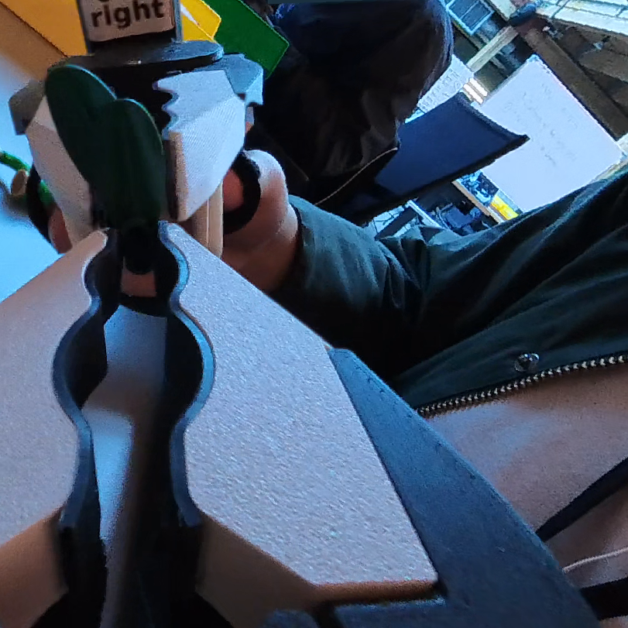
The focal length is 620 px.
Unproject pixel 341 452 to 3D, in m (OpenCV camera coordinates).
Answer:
(0.002, 0.017, 0.083)

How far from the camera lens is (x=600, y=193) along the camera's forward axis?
1.370 feet

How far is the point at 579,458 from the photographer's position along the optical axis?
320 millimetres

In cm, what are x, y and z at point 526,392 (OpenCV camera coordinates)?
(9.7, 3.7, 35.4)

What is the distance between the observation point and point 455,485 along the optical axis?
8.2 cm

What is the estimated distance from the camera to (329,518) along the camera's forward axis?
2.93 inches

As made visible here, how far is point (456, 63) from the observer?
503.0cm

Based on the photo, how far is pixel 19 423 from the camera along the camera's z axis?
0.076 m

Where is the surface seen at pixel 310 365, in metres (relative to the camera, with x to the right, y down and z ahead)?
(-0.002, 0.007, 0.096)

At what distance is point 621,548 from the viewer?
0.285 m

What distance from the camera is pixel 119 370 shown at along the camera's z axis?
0.984ft

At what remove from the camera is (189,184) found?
0.152 metres
